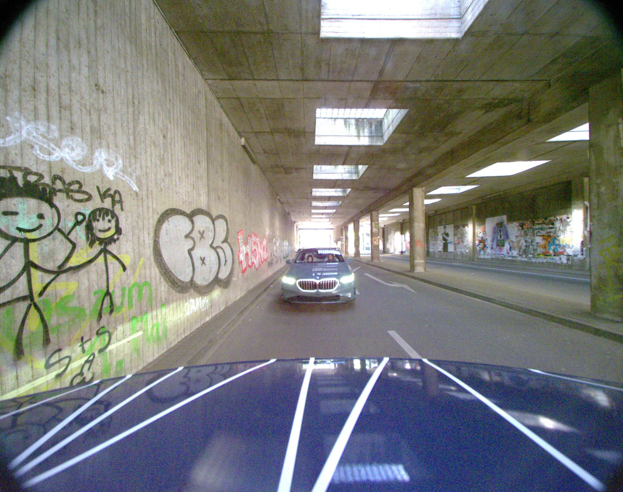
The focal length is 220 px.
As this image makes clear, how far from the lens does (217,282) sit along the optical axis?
497 cm

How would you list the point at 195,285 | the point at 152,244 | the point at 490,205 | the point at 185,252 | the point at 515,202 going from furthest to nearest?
the point at 490,205 > the point at 515,202 > the point at 195,285 > the point at 185,252 > the point at 152,244

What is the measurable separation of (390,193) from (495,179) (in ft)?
16.7

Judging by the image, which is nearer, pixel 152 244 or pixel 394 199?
pixel 152 244

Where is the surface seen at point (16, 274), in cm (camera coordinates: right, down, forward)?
(-214, 19, 159)

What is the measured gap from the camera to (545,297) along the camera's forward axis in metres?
6.27

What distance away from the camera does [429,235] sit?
80.9ft

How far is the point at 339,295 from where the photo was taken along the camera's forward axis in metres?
4.99

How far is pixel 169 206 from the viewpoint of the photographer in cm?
332

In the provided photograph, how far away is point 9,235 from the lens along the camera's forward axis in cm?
156

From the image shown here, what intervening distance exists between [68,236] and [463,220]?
76.0 ft

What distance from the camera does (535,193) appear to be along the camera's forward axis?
42.5 feet

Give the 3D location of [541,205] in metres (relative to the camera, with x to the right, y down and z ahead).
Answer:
(13.16, -2.49, 12.58)

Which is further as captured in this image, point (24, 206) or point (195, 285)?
point (195, 285)

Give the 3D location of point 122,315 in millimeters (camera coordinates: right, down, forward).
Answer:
(-2145, 753, 2470)

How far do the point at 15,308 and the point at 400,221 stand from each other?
33.7 meters

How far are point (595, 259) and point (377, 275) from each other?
7934 mm

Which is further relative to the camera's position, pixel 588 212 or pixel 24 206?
pixel 588 212

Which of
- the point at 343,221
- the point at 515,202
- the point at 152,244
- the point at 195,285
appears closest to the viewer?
the point at 152,244

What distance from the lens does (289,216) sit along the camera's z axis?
74.5 feet

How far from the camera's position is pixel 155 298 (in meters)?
2.99

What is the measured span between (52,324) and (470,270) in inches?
642

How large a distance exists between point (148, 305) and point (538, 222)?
18445 mm
